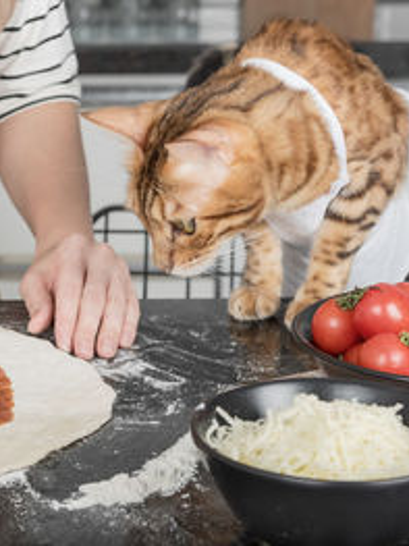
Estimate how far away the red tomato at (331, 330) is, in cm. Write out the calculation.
Edges: (337, 297), (337, 356)
Actual span ≈ 5.8 cm
Span in pixels = 356 - 297 = 59 px
Focal length ≈ 1080 px
Depth = focal length × actual span / span in pixels = 1080 × 5.8 / 59 = 106.2 cm
